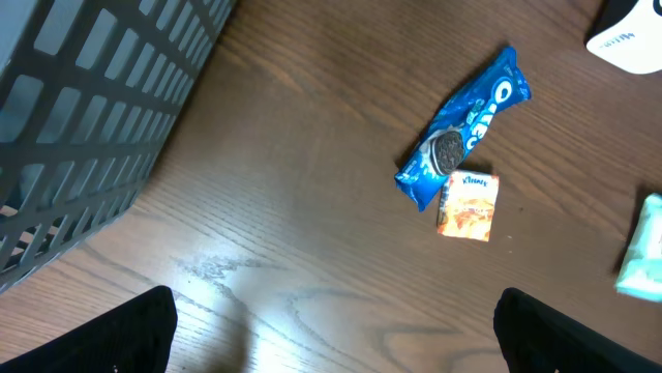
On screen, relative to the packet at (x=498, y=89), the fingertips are lower.
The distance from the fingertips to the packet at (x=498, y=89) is 0.323 metres.
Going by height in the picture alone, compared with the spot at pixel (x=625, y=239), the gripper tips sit lower.
